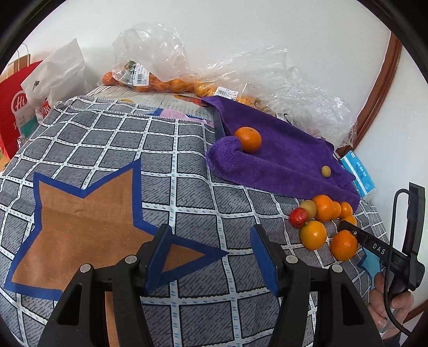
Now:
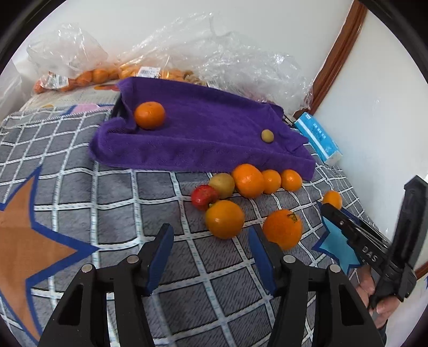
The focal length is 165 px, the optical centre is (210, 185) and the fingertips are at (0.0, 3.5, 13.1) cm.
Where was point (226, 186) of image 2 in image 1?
[313, 210]
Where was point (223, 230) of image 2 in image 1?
[314, 243]
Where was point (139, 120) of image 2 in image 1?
[243, 142]
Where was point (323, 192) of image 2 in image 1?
[363, 223]
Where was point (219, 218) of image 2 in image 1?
[316, 233]
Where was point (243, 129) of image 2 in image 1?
[309, 163]
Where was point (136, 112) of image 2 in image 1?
[238, 134]
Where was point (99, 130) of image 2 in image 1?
[218, 144]
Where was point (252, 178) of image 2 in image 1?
[327, 206]
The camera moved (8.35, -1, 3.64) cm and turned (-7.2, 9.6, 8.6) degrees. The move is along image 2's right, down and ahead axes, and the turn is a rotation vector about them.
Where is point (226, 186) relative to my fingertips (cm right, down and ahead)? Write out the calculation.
Match in image 1: (313, 210)
Lens distortion: too large to triangulate
Depth ≈ 16.2 cm
Right of the camera = (x - centre x) * depth / focal length = (226 - 210) * 16.2 / 165 = 1.6 cm
Down from the camera = (y - centre y) * depth / focal length = (186 - 185) * 16.2 / 165 = 0.1 cm
From the fingertips = (right, down, depth) - fingertips = (1.6, 0.1, 16.2) - (0.0, 3.5, 13.1) = (1.6, -3.4, 3.1) cm
Would the fingertips close on that exact spot? no
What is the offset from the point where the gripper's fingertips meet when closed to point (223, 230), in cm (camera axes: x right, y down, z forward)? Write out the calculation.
Match in image 1: (314, 243)
Lens distortion: too large to triangulate
Depth ≈ 12.9 cm
Right of the camera ≈ 1.0 cm
Down from the camera ≈ 3.7 cm
From the fingertips = (right, down, depth) - fingertips = (1.0, 3.7, 12.9) - (0.0, 3.5, 13.1) = (1.0, 0.2, -0.2) cm
Would the fingertips close on that exact spot? yes
